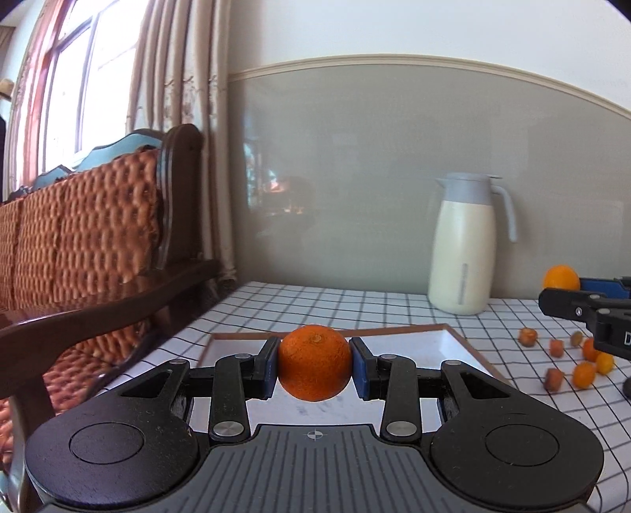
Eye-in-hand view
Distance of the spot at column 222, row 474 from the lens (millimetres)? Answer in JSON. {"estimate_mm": 45}
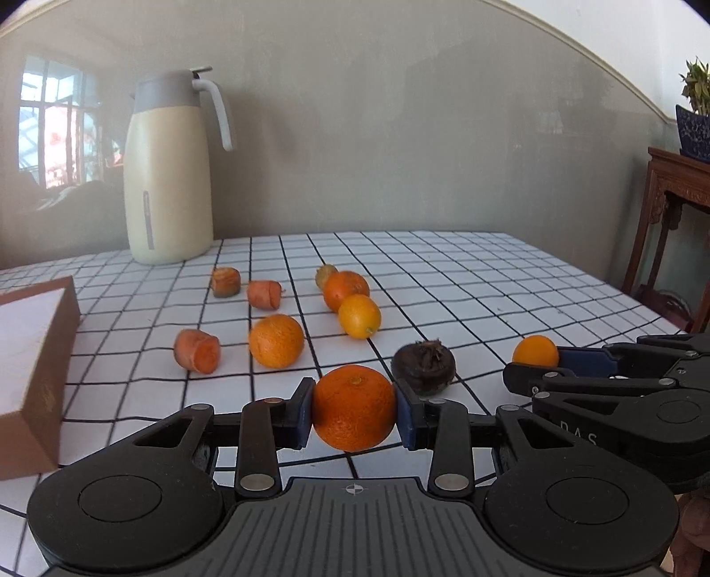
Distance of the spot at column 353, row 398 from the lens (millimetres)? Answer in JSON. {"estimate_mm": 117}
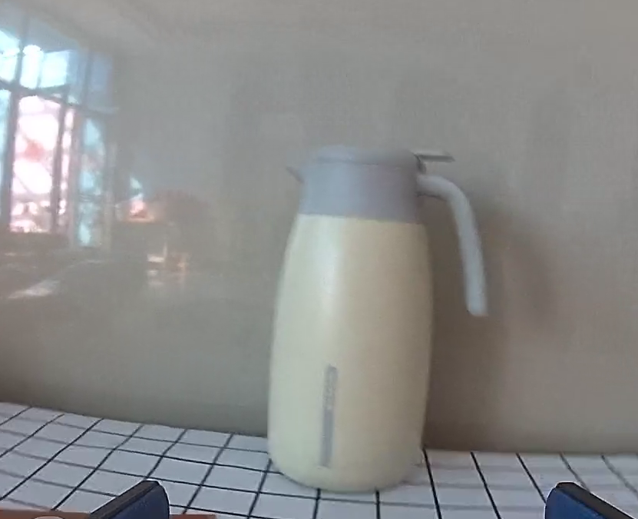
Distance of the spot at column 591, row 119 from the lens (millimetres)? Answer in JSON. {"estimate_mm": 557}
